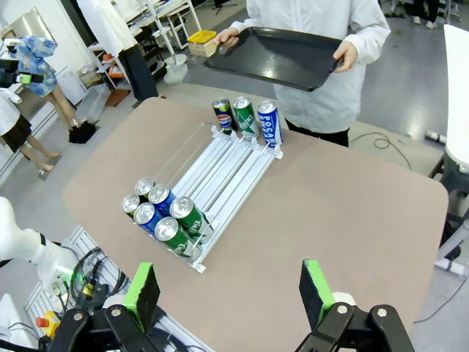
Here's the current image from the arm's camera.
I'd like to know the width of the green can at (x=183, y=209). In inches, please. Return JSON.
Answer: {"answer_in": 2}
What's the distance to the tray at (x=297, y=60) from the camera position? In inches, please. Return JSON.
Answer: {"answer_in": 24}
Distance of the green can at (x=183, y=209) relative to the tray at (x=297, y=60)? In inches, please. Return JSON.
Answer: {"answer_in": 18}
